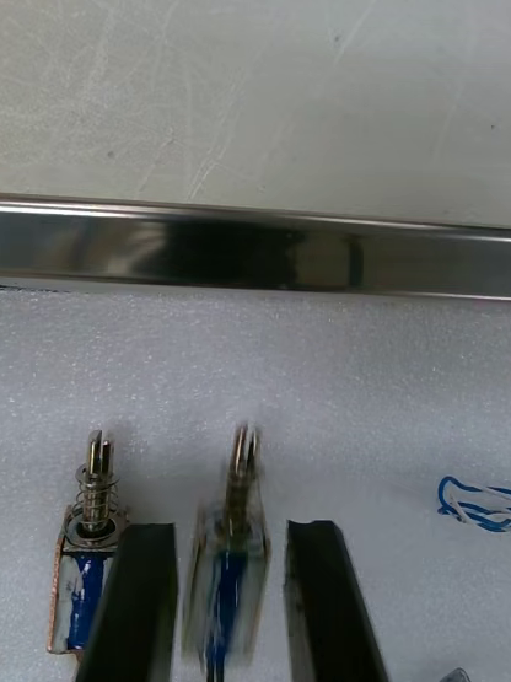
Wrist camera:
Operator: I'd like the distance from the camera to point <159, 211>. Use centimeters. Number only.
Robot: 7.3
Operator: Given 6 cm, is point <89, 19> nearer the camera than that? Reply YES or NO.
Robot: NO.
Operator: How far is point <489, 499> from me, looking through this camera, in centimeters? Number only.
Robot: 13.5
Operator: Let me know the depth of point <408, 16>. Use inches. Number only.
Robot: 3.6
